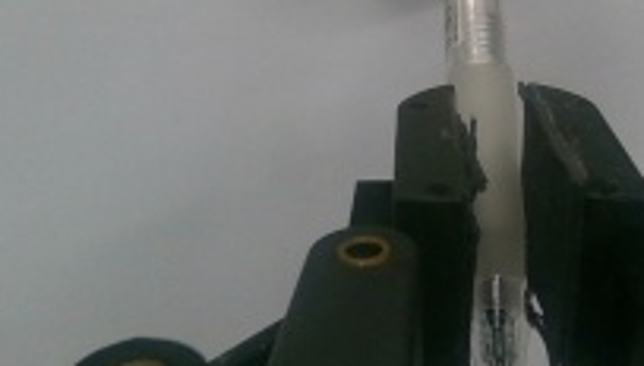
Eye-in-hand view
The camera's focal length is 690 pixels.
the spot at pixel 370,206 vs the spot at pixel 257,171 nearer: The spot at pixel 370,206
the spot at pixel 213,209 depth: 192 mm
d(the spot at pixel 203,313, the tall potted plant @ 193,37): Not in this picture
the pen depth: 102 mm
